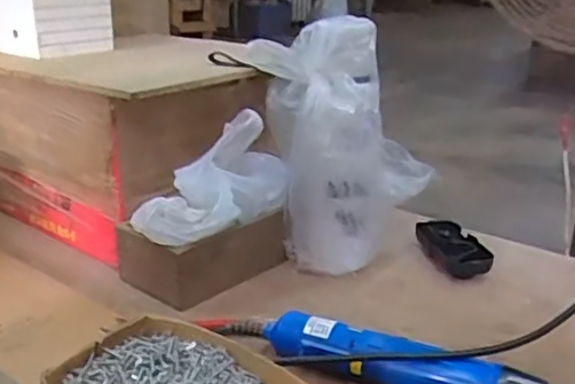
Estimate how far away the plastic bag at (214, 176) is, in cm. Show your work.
Edge pixels: (137, 232), (261, 117)
Real size ≈ 17.2 cm
Size in the image = sqrt((261 - 137)^2 + (232 - 117)^2) = 169 px
Focal length ≈ 650 px
Distance = focal length * real size / size in the image = 650 * 17.2 / 169 = 66.2 cm
